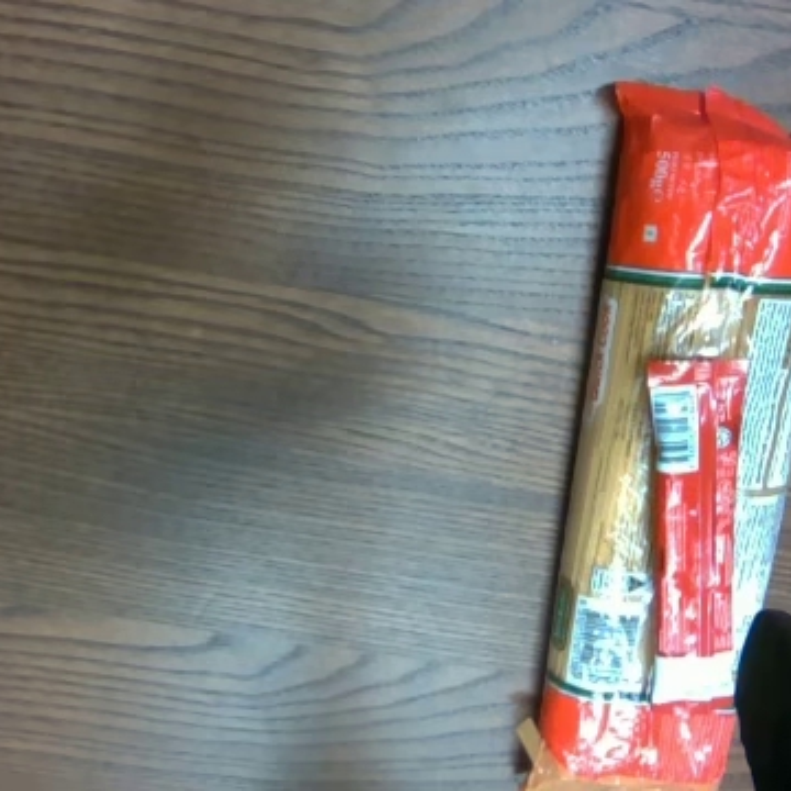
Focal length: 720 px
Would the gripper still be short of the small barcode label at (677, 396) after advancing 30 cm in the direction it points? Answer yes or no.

no

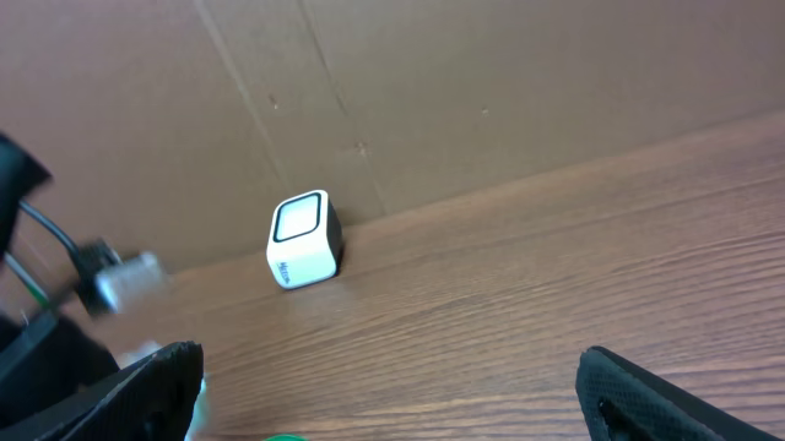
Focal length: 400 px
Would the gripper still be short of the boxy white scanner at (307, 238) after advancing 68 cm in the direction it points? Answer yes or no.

no

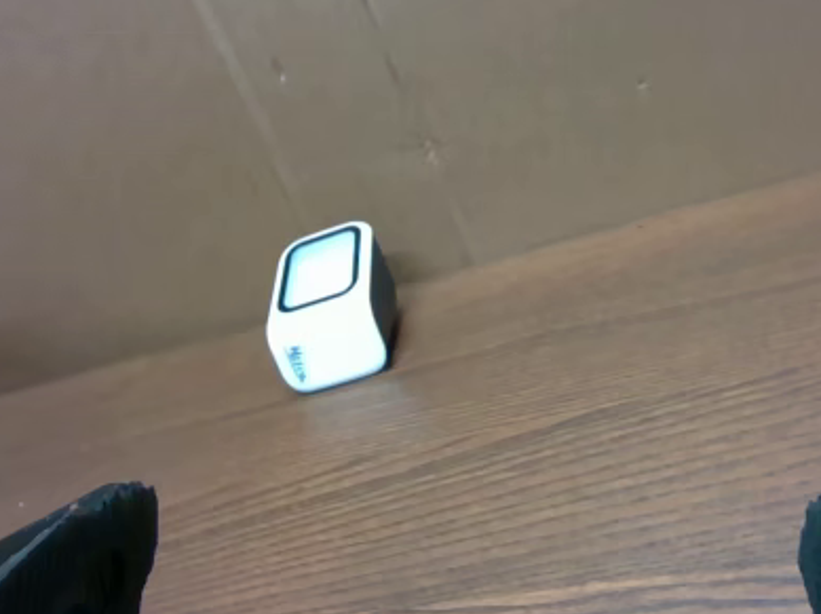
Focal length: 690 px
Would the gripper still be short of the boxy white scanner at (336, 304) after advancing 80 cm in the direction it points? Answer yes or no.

no

